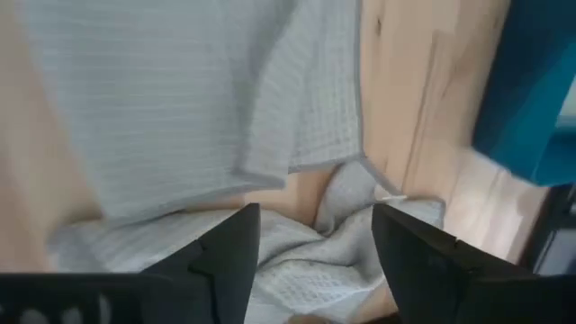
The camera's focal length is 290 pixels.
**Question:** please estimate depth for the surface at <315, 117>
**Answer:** approx. 22.4 cm

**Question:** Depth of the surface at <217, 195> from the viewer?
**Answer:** approx. 22.2 cm

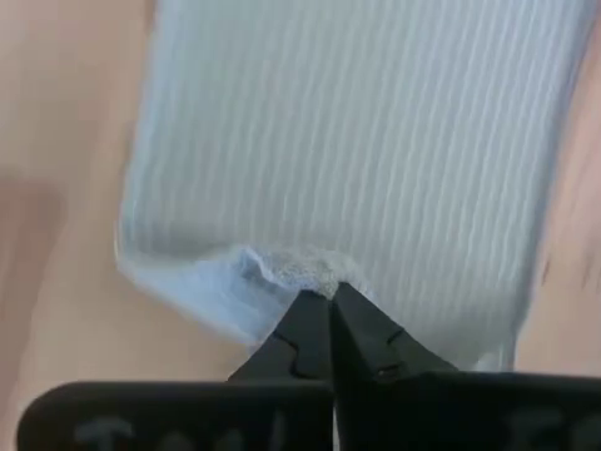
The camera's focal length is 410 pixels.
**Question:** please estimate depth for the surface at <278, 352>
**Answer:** approx. 6.7 cm

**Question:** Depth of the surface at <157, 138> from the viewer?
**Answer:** approx. 16.3 cm

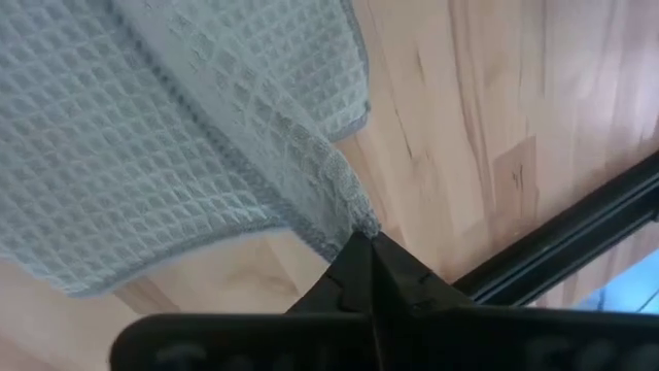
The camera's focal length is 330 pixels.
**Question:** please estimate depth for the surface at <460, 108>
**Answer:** approx. 22.4 cm

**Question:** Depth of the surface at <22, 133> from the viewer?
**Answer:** approx. 14.0 cm

